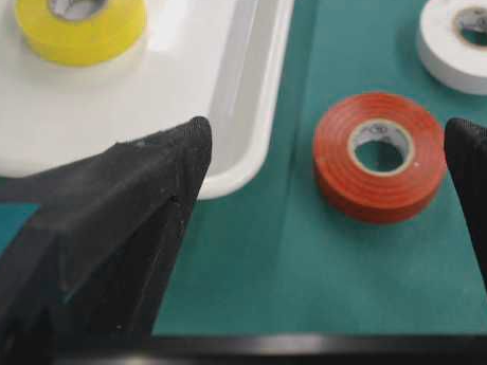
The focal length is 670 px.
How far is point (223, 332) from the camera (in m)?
0.323
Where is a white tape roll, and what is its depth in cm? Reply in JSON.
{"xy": [480, 39], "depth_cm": 43.7}
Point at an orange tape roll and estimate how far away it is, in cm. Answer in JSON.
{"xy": [372, 196], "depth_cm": 34.7}
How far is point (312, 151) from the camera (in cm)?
36.2
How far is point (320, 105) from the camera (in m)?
0.402
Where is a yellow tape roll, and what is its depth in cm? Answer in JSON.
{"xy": [79, 10], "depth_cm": 42.3}
